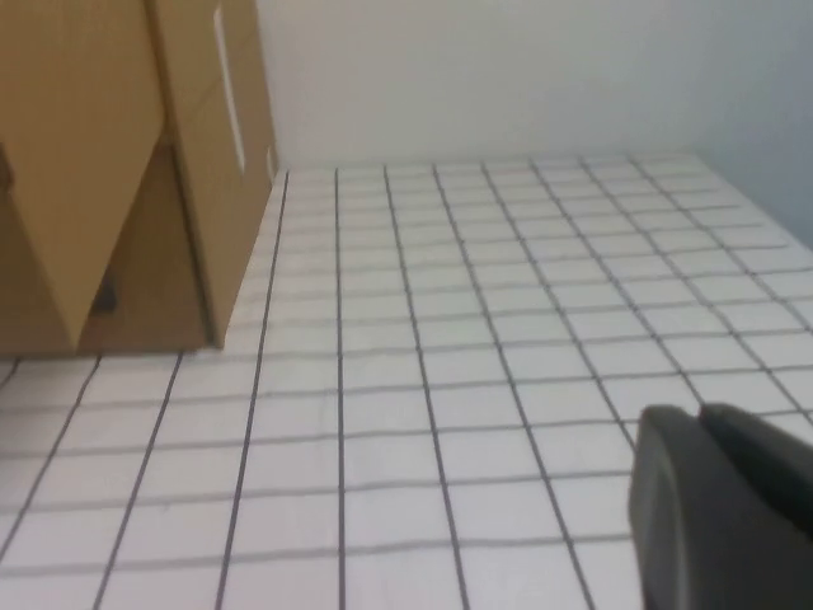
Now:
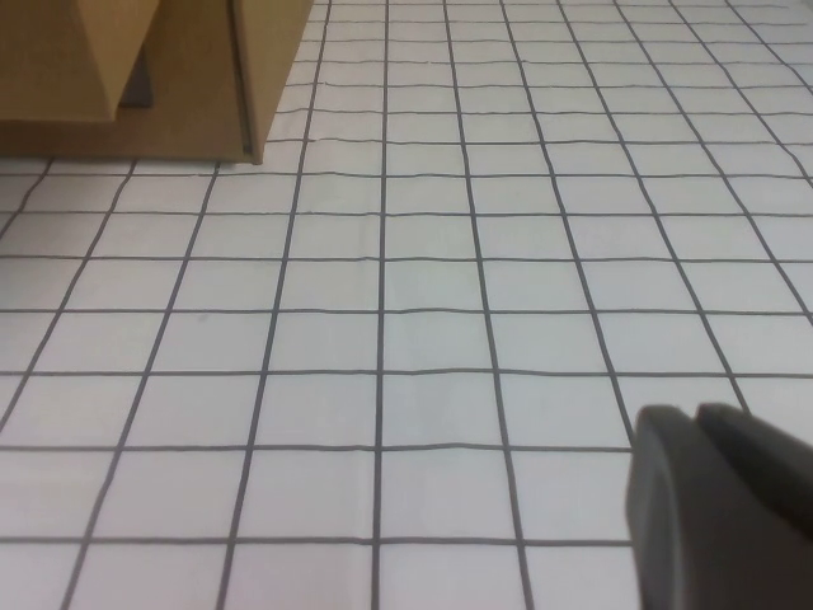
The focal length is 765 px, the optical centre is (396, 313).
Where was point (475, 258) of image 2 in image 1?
[430, 427]
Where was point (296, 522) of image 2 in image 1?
out of view
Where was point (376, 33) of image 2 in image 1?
[327, 224]
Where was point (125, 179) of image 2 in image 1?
[90, 374]
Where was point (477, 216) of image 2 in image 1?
[429, 387]
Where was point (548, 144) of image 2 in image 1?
[491, 314]
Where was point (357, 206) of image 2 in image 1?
[315, 384]
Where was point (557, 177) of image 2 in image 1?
[501, 345]
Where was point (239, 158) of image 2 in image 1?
[201, 345]
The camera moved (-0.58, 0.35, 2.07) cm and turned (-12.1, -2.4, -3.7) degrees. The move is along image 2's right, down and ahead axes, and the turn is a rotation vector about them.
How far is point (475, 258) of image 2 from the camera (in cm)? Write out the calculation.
Match in image 1: (430, 427)
Lens distortion: small
With the camera's turn undone = (430, 427) rotated by (12.1, 2.4, 3.7) degrees = (460, 268)
Disparity in x = 460 − 475 = -15 px
Pixels from centre = 460 − 396 = 64 px
Depth = (focal length × move right − pixels from centre × move ahead) / disparity = (765 × (-0.58) − 64 × 2.07) / (-15) = (-443.7 − 132.48) / (-15) = -576.18 / (-15) = 38.4 cm
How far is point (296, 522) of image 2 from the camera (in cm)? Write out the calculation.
Match in image 1: out of view, so can't triangulate
Depth ≈ 26.5 cm
